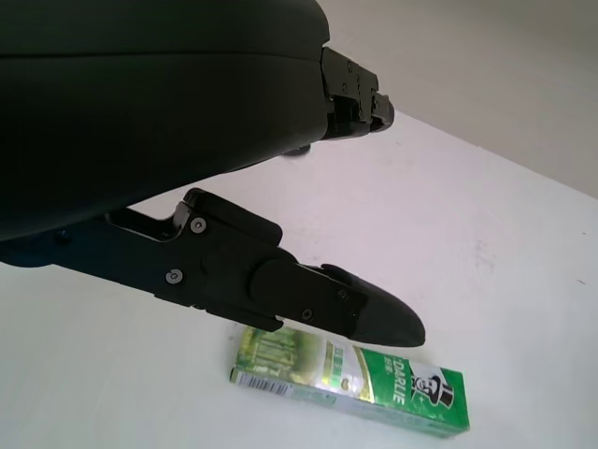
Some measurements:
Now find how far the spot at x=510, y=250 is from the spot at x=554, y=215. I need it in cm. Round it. About 4 cm.
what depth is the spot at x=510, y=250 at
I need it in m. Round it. About 0.20 m.
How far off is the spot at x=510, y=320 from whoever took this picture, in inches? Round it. About 7 in.
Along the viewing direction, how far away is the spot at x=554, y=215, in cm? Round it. About 22 cm.
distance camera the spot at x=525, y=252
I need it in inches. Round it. About 8 in.
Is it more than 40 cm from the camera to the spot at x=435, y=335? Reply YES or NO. NO.
